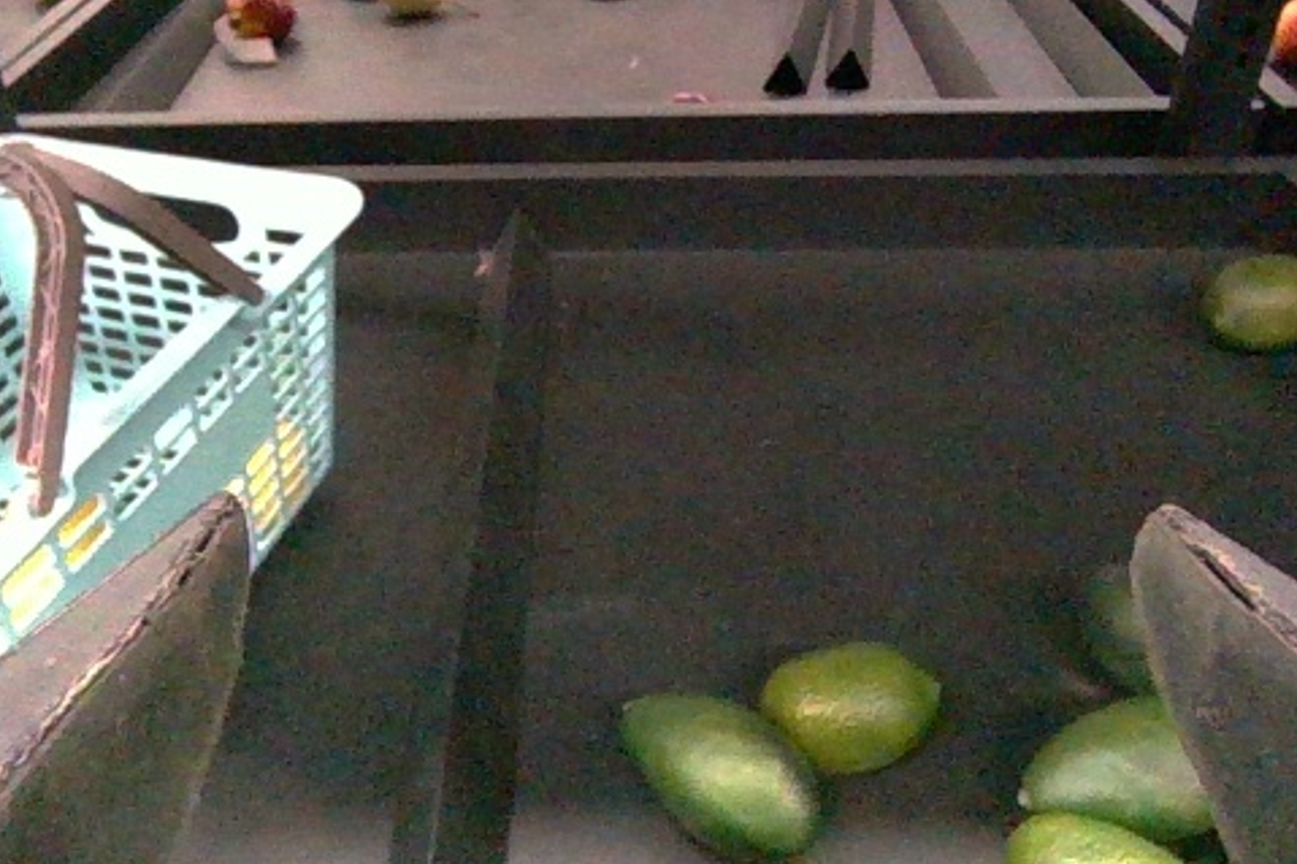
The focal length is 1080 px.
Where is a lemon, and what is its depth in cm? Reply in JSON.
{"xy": [856, 705], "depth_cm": 49.0}
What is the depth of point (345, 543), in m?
0.621
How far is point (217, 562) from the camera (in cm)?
9.0
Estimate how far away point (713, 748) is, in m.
0.463
